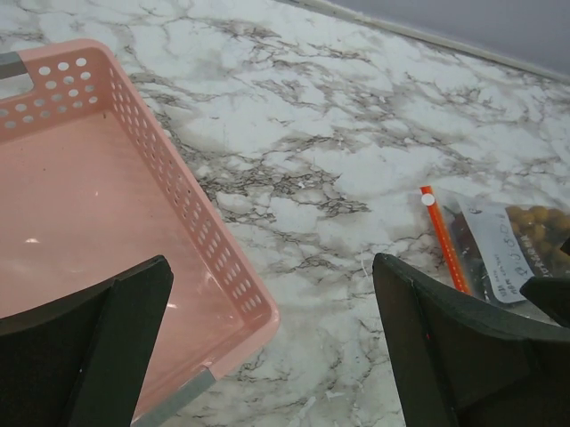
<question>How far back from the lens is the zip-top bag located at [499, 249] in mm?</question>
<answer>~391mm.</answer>
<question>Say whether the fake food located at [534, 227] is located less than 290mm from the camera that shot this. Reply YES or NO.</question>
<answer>NO.</answer>
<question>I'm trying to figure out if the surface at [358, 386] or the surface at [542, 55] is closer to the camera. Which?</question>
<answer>The surface at [358, 386].</answer>
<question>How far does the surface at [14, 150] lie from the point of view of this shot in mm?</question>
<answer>~323mm.</answer>
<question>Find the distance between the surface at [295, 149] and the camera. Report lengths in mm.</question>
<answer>~425mm.</answer>
